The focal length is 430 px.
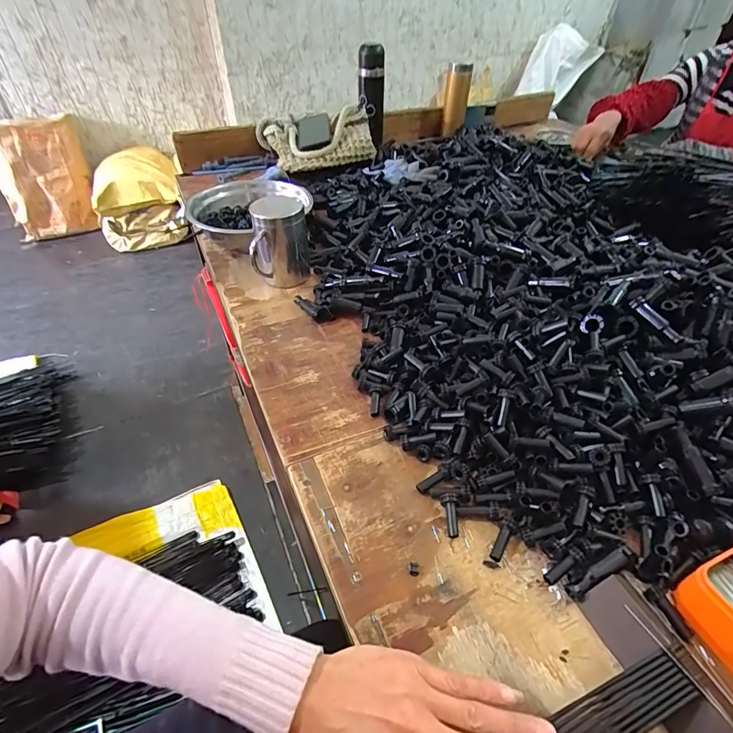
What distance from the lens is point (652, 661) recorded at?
0.300m

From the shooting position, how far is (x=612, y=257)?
580 mm

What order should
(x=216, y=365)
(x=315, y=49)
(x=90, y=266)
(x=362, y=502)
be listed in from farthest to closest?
(x=315, y=49) → (x=90, y=266) → (x=216, y=365) → (x=362, y=502)

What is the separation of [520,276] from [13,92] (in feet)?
8.016

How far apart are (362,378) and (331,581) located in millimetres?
232

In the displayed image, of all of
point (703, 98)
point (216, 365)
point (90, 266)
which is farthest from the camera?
point (90, 266)

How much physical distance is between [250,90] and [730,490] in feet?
9.256

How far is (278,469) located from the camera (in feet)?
3.668

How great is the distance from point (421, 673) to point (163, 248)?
7.357ft

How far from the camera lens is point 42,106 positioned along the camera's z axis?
1970 millimetres

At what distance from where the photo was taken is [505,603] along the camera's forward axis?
0.351 meters

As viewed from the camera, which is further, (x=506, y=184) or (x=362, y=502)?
(x=506, y=184)

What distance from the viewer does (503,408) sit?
43.0cm

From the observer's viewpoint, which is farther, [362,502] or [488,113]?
[488,113]

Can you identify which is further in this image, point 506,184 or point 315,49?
point 315,49

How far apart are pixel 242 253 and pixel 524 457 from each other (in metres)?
0.574

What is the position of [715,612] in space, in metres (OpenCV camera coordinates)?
(0.264, 0.186, 0.322)

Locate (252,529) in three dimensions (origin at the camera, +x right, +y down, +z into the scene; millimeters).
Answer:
(-304, 436, 1140)

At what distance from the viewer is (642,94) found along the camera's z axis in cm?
107.4

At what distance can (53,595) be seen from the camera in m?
0.314

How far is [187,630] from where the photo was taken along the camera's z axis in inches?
12.43

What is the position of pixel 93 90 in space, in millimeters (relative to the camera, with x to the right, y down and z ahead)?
(-1385, -1402, 2166)

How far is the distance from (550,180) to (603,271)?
36.7 cm
